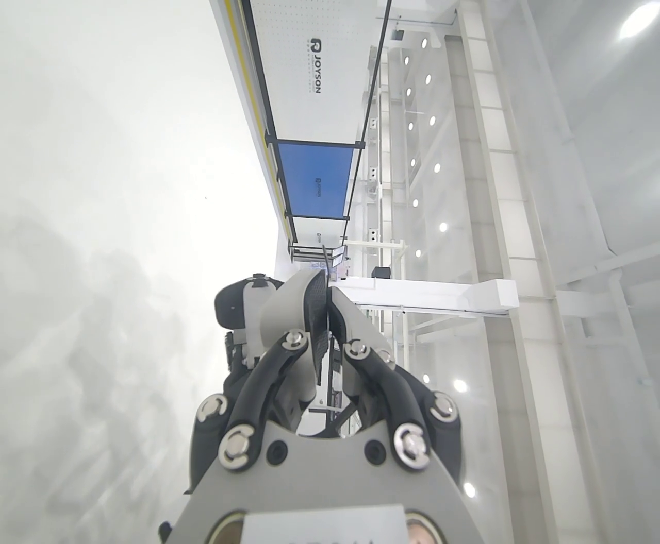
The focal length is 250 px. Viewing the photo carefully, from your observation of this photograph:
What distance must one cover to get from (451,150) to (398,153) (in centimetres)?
178.0

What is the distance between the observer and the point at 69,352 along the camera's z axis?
15.5cm

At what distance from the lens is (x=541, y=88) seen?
2.598 meters

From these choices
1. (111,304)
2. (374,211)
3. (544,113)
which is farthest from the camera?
(374,211)

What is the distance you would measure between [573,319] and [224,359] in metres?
3.077

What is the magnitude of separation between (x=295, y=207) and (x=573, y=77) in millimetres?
3287

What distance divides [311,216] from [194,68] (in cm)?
317.7

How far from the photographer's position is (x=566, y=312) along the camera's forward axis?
2.228 metres

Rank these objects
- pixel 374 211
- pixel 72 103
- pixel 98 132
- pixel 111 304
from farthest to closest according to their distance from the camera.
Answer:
1. pixel 374 211
2. pixel 111 304
3. pixel 98 132
4. pixel 72 103

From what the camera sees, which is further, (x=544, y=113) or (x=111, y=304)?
(x=544, y=113)

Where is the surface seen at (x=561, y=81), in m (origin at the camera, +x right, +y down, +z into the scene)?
(2.549, -2.234, 2.354)

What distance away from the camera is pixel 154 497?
248mm

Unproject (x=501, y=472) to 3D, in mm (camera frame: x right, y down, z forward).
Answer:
(1860, 1929, 2383)

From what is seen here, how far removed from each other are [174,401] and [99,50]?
331mm

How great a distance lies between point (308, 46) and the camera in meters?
1.495

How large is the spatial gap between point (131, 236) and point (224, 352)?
0.925 feet

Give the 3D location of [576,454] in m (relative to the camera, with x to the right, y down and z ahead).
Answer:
(2.193, 1.443, 1.896)

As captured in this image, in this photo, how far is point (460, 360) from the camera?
323.0cm

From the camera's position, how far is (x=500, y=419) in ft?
8.267

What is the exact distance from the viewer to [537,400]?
2.047 m

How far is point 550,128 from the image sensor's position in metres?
2.497

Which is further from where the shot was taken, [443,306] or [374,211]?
[374,211]
